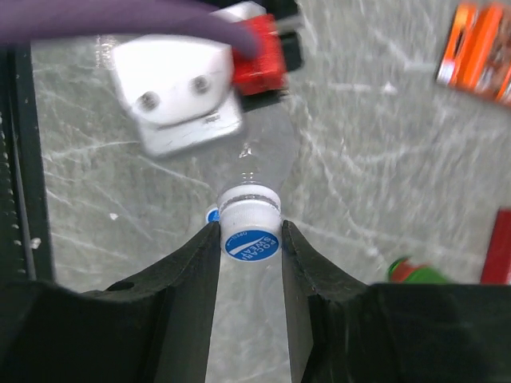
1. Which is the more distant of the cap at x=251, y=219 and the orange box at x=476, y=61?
The more distant is the orange box.
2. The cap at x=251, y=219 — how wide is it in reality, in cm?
About 2.8cm across.
